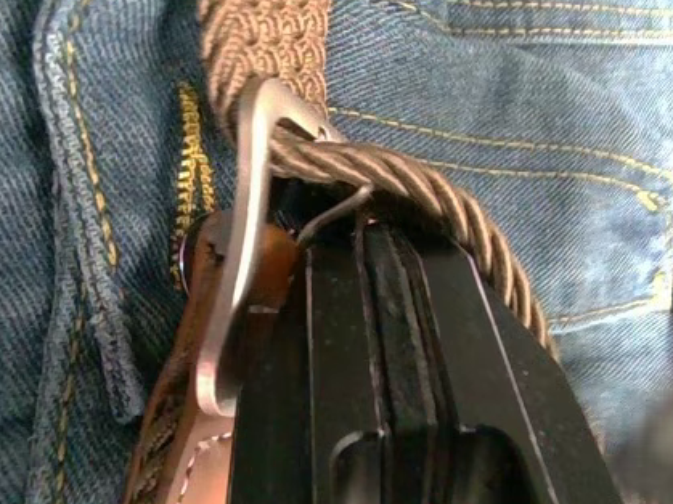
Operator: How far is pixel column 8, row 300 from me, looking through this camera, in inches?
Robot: Approximately 3.4 in
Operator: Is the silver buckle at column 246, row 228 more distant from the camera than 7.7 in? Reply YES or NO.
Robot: NO
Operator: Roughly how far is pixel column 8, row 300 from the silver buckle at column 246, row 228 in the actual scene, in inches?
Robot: Approximately 1.4 in
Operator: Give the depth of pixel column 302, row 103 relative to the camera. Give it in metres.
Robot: Approximately 0.089 m
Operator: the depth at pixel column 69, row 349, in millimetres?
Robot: Approximately 90 mm
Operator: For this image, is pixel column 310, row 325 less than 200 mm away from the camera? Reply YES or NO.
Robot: YES
